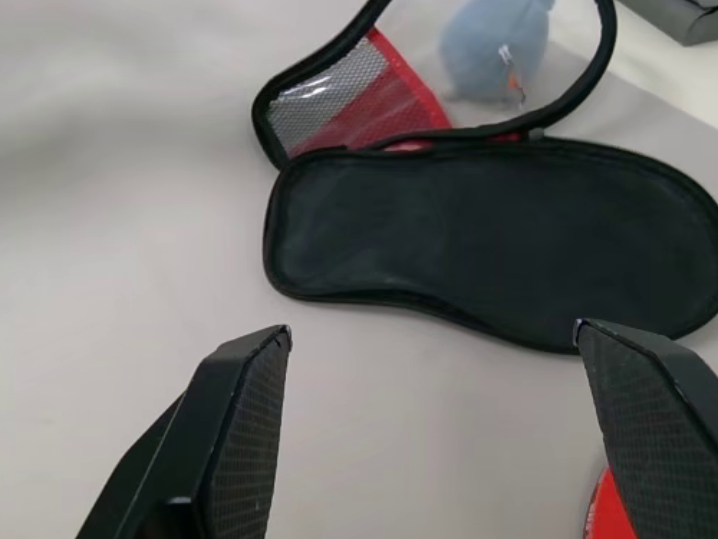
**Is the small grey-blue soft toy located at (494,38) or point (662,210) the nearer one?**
It's point (662,210).

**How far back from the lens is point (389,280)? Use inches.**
10 inches.

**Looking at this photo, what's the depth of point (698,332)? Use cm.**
About 23 centimeters.

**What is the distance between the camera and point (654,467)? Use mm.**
That's 74 millimeters.

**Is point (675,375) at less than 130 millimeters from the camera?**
Yes

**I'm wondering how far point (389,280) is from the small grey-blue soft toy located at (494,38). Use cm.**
approx 19 centimeters

